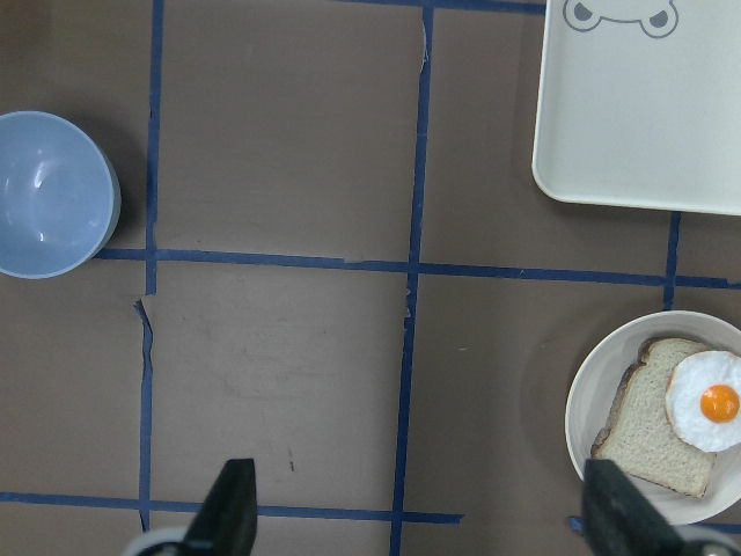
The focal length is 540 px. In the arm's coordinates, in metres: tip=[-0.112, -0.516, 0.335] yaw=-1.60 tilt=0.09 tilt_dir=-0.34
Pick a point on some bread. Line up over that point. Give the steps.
Bread: at (637, 439)
Spot straight below the gripper: (380, 331)
Offset right in the image ≈ 0.232 m
Offset up in the image ≈ -0.102 m
Image right, in the arm's axes = (cos(yaw), sin(yaw)) = (cos(-1.60), sin(-1.60)) = (-0.029, -1.000)
Image up, in the arm's axes = (-sin(yaw), cos(yaw)) = (1.000, -0.029)
Move = offset right × image right + offset up × image up = 0.232 × (-0.029, -1.000) + (-0.102) × (1.000, -0.029) = (-0.109, -0.229) m
New position = tip + move = (-0.112, -0.516) + (-0.109, -0.229) = (-0.221, -0.745) m
Length of the move = √((-0.109)² + (-0.229)²) = 0.254 m
Already lined up (within 0.02 m)? 0.254 ≥ 0.02, so no
